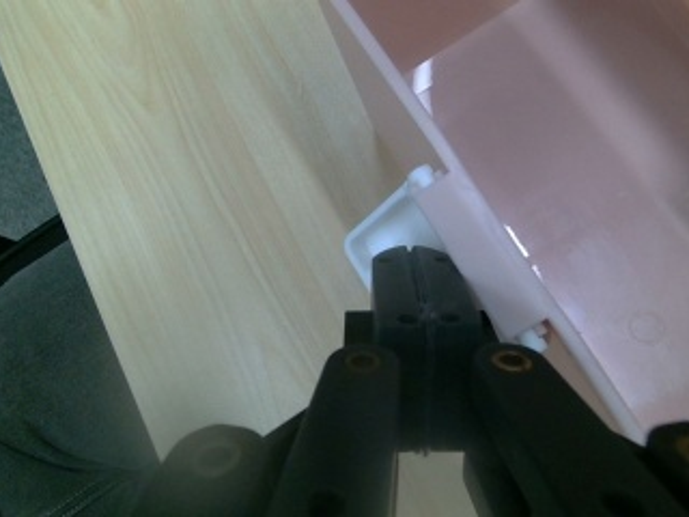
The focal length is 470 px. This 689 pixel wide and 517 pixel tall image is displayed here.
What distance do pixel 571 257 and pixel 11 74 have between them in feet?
1.044

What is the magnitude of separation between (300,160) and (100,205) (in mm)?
111

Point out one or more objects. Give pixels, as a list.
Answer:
- white latch (388, 231)

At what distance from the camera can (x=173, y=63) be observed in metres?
0.256

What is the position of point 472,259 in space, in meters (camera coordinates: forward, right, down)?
(0.091, 0.025, 0.000)

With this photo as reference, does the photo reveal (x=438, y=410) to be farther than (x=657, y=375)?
No

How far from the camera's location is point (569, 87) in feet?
0.668

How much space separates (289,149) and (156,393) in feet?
0.446

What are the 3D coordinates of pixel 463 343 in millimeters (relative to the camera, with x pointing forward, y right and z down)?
(79, 20, 14)

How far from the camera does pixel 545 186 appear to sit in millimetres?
201

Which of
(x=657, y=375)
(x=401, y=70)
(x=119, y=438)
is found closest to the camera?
(x=657, y=375)

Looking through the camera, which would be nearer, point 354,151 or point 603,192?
point 603,192

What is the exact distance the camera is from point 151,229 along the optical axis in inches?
9.64

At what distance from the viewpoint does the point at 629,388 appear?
18.6cm

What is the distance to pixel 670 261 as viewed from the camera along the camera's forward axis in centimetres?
18.7

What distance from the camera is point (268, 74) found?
0.794 feet

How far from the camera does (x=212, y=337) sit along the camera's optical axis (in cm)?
23.0

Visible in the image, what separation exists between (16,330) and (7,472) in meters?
0.092
